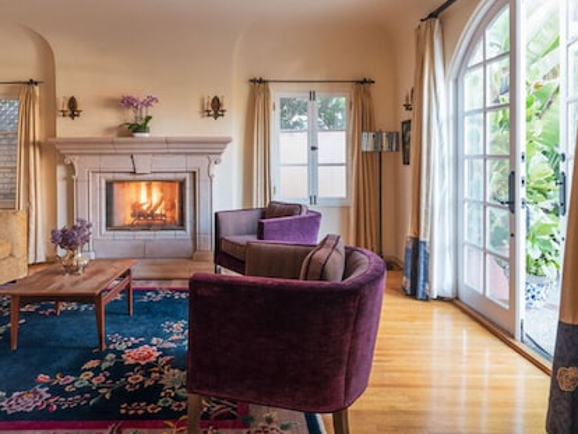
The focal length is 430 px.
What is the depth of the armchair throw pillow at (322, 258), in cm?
182.9
